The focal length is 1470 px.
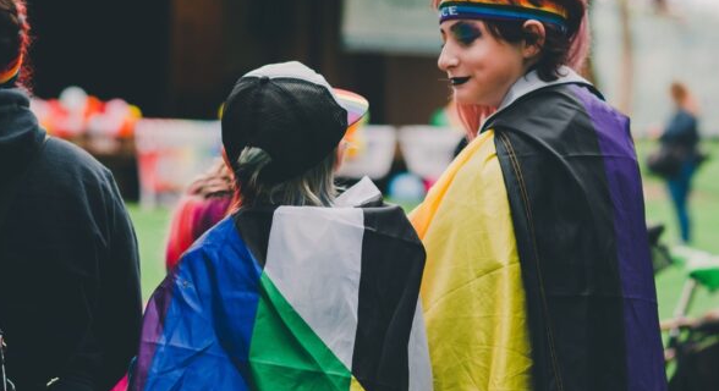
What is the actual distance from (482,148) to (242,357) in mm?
700

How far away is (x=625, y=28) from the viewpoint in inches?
1832

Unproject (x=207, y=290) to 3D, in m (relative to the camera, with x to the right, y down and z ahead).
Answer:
(-0.27, 0.17, 2.65)

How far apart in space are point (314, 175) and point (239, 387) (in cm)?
43

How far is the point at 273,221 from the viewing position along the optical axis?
8.75ft

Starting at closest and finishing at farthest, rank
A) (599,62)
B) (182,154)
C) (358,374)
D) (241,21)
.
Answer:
1. (358,374)
2. (182,154)
3. (241,21)
4. (599,62)

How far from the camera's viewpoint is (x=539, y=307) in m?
2.83

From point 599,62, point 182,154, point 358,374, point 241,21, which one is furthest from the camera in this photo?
point 599,62

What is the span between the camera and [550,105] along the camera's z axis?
3003mm

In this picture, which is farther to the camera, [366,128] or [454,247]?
[366,128]

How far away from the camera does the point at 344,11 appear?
58.6ft

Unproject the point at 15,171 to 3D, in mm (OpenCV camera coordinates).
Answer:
(-630, -44, 2715)

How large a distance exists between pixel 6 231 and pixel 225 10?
20.1 metres

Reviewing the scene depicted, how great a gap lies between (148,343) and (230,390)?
0.63 feet

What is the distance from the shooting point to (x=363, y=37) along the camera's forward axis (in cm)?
1787

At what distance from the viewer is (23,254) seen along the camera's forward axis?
269 centimetres

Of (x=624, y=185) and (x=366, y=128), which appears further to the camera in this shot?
(x=366, y=128)

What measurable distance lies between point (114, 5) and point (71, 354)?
840 inches

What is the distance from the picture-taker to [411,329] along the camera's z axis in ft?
8.86

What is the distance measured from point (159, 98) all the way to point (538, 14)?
20.5 metres

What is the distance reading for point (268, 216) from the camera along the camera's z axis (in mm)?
2674

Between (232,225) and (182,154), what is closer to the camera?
(232,225)

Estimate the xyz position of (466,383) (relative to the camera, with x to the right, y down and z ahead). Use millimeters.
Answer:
(206, 362, 2842)
